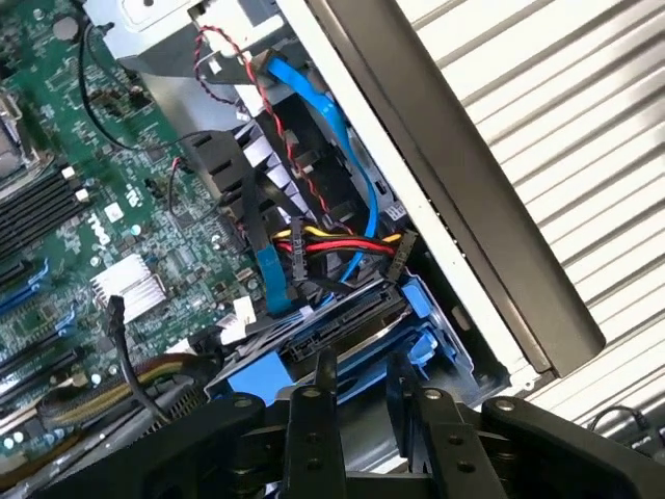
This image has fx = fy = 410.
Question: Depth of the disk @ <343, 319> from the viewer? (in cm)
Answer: It's roughly 19.8 centimeters from the lens.

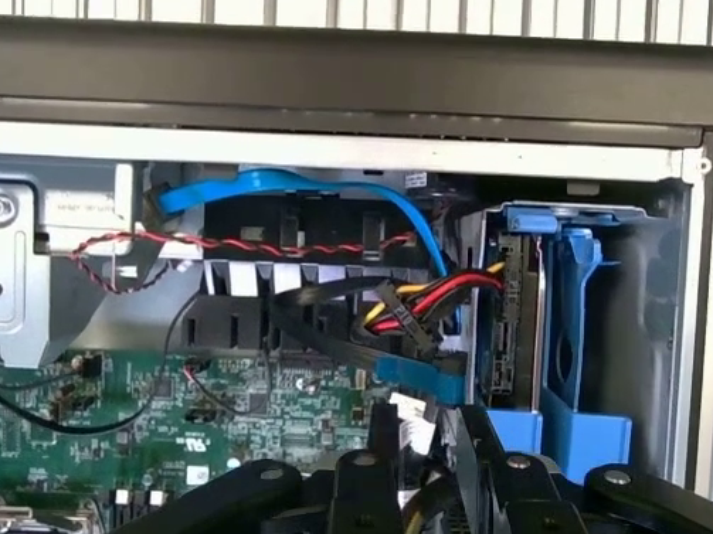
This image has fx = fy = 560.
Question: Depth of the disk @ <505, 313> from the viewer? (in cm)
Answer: It's roughly 19.4 centimeters from the lens.

